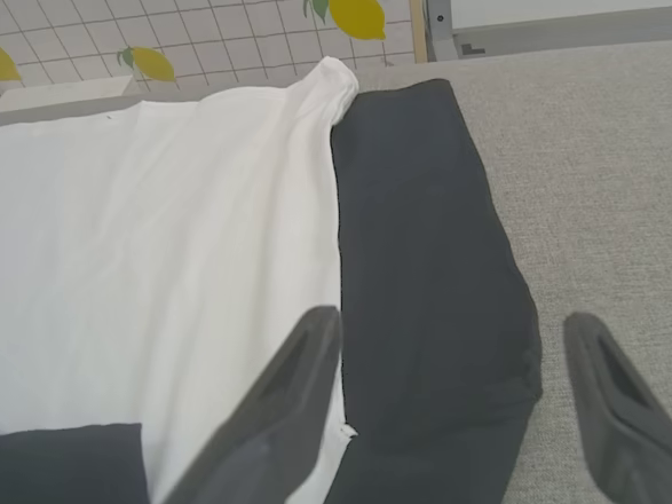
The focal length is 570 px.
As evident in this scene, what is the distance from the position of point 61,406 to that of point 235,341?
0.071 m

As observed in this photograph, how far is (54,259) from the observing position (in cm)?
30.5

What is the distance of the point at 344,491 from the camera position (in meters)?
0.191

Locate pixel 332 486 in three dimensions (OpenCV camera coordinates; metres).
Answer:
(-0.001, 0.081, 0.193)

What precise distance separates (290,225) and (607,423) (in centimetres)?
22.2

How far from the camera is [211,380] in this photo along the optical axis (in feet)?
0.773

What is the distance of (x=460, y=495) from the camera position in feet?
0.595

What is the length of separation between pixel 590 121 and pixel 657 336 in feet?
0.524

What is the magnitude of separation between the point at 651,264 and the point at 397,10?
0.664m

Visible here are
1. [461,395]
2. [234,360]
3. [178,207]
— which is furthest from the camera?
[178,207]

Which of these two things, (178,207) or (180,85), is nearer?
(178,207)

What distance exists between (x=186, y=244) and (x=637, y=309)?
0.217 metres

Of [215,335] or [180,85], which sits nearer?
[215,335]

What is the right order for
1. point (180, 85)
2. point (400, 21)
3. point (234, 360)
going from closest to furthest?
1. point (234, 360)
2. point (400, 21)
3. point (180, 85)

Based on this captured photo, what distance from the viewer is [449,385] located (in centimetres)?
20.7

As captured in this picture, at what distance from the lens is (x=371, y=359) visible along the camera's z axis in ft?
0.735

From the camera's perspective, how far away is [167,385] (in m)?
0.237

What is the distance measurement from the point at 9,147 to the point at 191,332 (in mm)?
227

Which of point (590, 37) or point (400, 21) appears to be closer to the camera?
point (400, 21)

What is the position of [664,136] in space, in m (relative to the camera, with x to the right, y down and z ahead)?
(0.190, -0.068, 0.305)

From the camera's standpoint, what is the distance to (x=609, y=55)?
0.390m

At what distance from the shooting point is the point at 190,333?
256 mm

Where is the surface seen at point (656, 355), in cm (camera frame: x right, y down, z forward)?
(12.8, 4.2, 20.9)
